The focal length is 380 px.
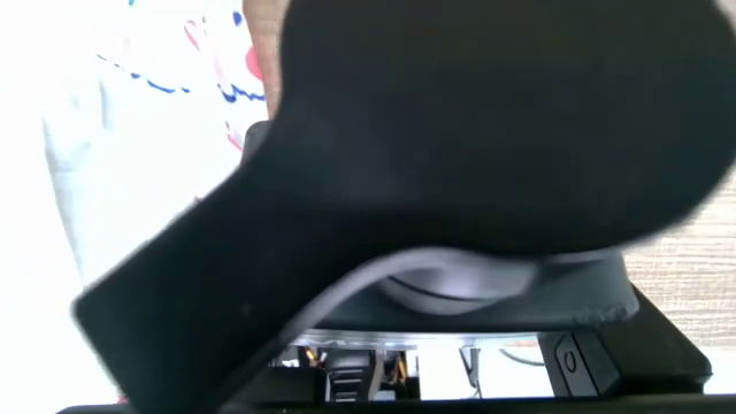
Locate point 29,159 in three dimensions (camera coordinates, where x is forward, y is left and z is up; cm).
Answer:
(24.5, 22.2, 3.0)

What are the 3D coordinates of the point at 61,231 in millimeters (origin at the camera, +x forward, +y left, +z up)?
(257, 210, -19)

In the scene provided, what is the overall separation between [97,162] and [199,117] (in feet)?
0.252

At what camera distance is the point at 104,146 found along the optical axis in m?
0.251

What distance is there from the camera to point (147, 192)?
0.255m

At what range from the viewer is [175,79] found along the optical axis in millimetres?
247

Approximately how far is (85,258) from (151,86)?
0.424ft

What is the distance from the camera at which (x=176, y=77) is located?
0.810 feet

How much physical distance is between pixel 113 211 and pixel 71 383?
0.126 m

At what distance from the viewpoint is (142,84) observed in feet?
0.815

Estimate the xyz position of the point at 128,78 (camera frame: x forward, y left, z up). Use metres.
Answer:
(0.248, 0.158, 0.084)

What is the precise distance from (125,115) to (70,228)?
8.8 cm

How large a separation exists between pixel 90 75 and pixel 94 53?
0.047 feet

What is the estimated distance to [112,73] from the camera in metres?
0.246

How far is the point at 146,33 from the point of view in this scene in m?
0.244

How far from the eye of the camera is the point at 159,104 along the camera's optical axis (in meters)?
0.250

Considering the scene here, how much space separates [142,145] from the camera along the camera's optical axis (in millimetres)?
252
